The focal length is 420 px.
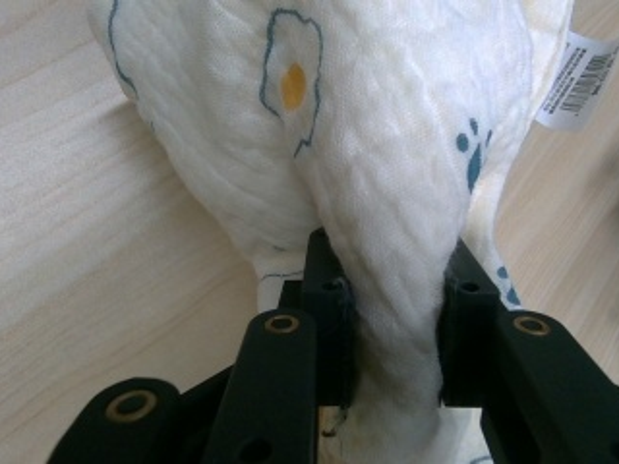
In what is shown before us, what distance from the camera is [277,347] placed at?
0.07m

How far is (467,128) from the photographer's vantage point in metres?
0.08

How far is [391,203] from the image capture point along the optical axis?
2.95 inches

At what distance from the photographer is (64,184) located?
0.470ft

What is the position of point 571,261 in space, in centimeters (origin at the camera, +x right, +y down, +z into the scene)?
(15.0, 1.7, 22.8)

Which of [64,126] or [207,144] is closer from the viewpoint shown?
[207,144]

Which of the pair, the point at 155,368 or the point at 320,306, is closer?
the point at 320,306

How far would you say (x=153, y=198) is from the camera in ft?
0.50

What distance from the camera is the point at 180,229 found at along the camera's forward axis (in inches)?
6.06

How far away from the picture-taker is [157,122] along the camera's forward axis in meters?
0.10

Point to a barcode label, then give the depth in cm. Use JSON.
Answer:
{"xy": [581, 74], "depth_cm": 24.7}

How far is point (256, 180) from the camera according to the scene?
98 millimetres

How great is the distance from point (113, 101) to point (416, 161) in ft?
0.40

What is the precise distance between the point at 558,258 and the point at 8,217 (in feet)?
0.81

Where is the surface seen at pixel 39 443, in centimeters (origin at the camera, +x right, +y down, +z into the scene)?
(-8.0, 6.3, 13.1)

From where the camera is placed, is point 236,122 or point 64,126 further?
point 64,126

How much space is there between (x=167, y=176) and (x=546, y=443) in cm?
14.0

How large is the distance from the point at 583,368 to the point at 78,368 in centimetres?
13.9
